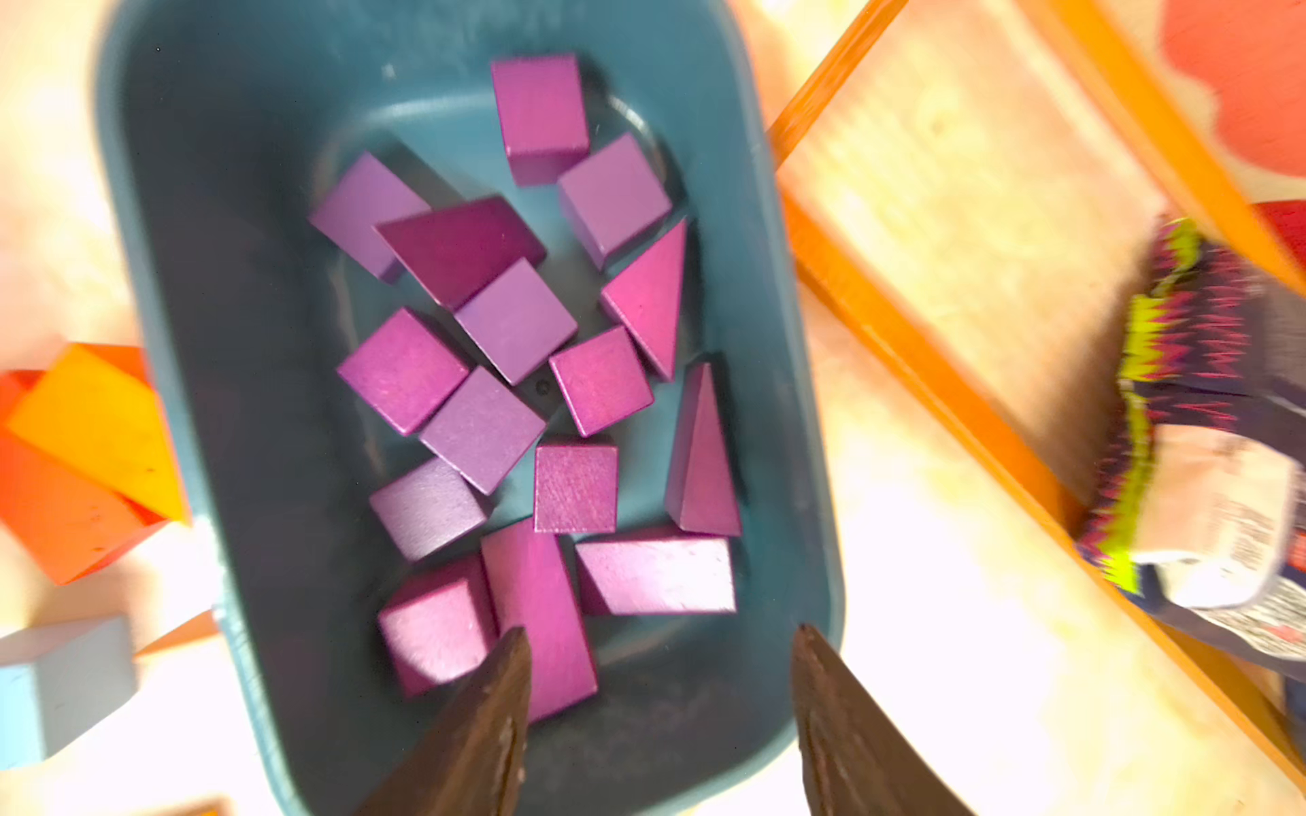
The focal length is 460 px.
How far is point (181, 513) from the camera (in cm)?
13.8
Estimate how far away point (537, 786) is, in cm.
14.6
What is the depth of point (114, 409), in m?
0.135
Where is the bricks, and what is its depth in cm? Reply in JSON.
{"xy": [488, 423], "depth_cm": 15.8}
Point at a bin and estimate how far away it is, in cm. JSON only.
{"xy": [211, 353], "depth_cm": 11.4}
